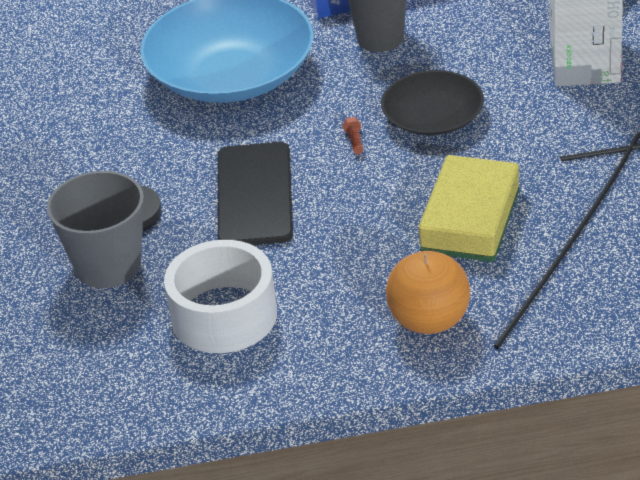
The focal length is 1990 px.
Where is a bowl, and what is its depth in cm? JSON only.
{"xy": [432, 102], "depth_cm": 194.8}
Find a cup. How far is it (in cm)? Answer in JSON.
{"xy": [100, 211], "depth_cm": 181.1}
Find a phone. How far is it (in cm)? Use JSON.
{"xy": [255, 193], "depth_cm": 185.8}
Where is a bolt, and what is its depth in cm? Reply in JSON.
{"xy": [353, 133], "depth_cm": 190.8}
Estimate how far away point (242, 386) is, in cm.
167.9
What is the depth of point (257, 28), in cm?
205.1
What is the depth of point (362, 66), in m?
2.010
